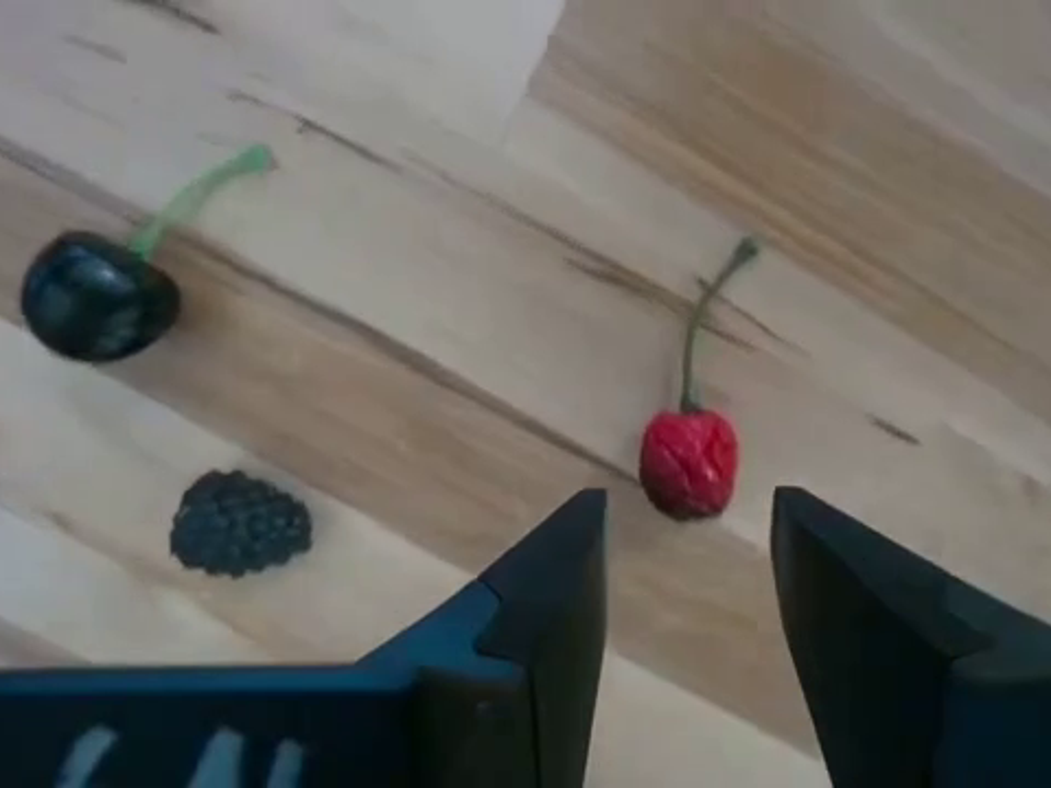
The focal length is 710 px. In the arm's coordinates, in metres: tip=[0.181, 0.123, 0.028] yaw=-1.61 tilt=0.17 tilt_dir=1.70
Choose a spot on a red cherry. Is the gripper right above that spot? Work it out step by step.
Red cherry: at (688, 462)
Going straight down, the gripper lands at: (710, 439)
Gap right in the image ≈ -0.004 m
Gap up in the image ≈ -0.003 m
Image right, in the arm's axes = (cos(yaw), sin(yaw)) = (cos(-1.61), sin(-1.61)) = (-0.039, -0.999)
Image up, in the arm's axes = (-sin(yaw), cos(yaw)) = (0.999, -0.039)
Move = gap right × image right + gap up × image up = -0.004 × (-0.039, -0.999) + (-0.003) × (0.999, -0.039) = (-0.003, 0.004) m
New position = tip + move = (0.181, 0.123) + (-0.003, 0.004) = (0.178, 0.127) m
Length of the move = √((-0.003)² + 0.004²) = 0.005 m
Lined up (within 0.02 m)? 0.005 < 0.02, so yes
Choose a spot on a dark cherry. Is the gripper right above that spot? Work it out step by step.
Dark cherry: at (99, 296)
Going straight down, the gripper lands at: (710, 439)
Gap right in the image ≈ -0.115 m
Gap up in the image ≈ 0.026 m
Image right, in the arm's axes = (cos(yaw), sin(yaw)) = (cos(-1.61), sin(-1.61)) = (-0.039, -0.999)
Image up, in the arm's axes = (-sin(yaw), cos(yaw)) = (0.999, -0.039)
Move = gap right × image right + gap up × image up = -0.115 × (-0.039, -0.999) + 0.026 × (0.999, -0.039) = (0.030, 0.114) m
New position = tip + move = (0.181, 0.123) + (0.030, 0.114) = (0.211, 0.237) m
Length of the move = √(0.030² + 0.114²) = 0.118 m
Lined up (within 0.02 m)? 0.118 ≥ 0.02, so no
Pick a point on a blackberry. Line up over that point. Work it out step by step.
Blackberry: at (237, 522)
Going straight down, the gripper lands at: (710, 439)
Gap right in the image ≈ -0.098 m
Gap up in the image ≈ -0.023 m
Image right, in the arm's axes = (cos(yaw), sin(yaw)) = (cos(-1.61), sin(-1.61)) = (-0.039, -0.999)
Image up, in the arm's axes = (-sin(yaw), cos(yaw)) = (0.999, -0.039)
Move = gap right × image right + gap up × image up = -0.098 × (-0.039, -0.999) + (-0.023) × (0.999, -0.039) = (-0.019, 0.099) m
New position = tip + move = (0.181, 0.123) + (-0.019, 0.099) = (0.162, 0.222) m
Length of the move = √((-0.019)² + 0.099²) = 0.101 m
Already lined up (within 0.02 m)? 0.101 ≥ 0.02, so no
